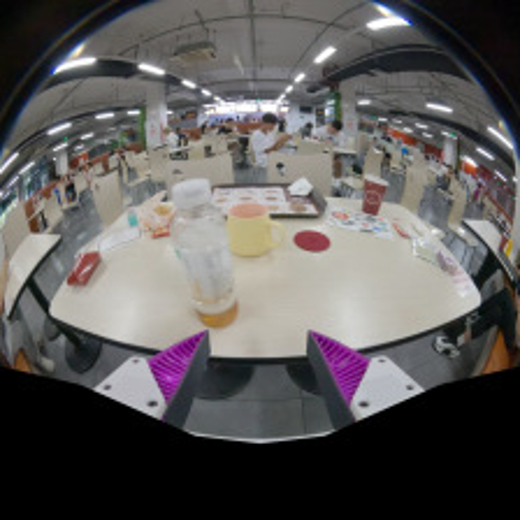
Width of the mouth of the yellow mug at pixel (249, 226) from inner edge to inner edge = 0.075 meters
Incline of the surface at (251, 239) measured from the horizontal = 84 degrees
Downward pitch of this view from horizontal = 39 degrees
